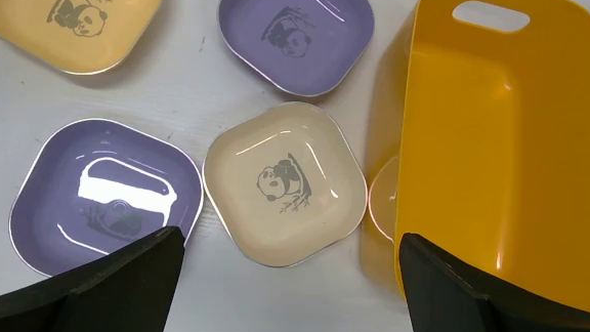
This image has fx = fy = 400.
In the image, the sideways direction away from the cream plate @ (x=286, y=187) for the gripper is right.
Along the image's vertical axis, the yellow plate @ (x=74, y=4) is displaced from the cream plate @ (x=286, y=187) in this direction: up.
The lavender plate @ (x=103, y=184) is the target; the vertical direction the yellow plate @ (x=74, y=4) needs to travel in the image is down.
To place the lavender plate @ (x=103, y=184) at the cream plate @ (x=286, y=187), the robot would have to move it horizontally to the right in the image.
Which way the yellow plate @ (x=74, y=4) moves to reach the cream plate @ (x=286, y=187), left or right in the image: right.
